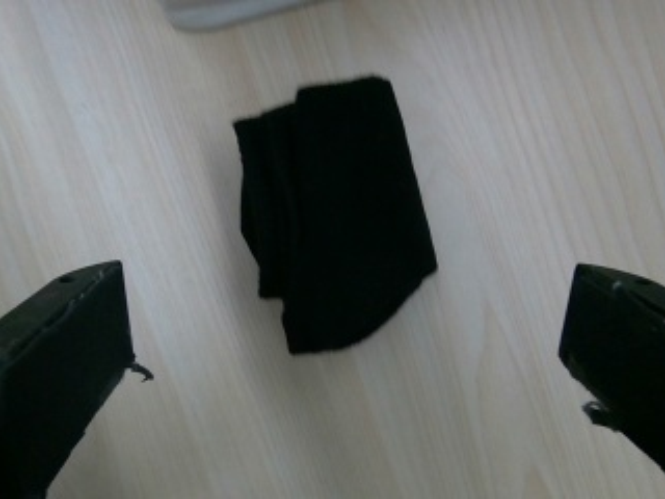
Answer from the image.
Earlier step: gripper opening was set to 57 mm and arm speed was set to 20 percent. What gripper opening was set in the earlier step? 57 mm
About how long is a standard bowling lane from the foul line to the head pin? About 18 metres (60 feet)
How far is the surface at x=462, y=173 from me, looking through this camera? 8.6in.
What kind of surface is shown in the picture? Pale wood-grain surface
What is the Euclidean distance between the black cloth at pixel x=333, y=213 and the surface at x=302, y=342? They're about 2.3in apart.
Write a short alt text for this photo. A folded piece of black fabric lies between two dark gripper fingers.
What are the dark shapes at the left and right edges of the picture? They appear to be the two fingers of the gripper.
What distance separates the black cloth at pixel x=333, y=213 from the camera? About 7.5in.
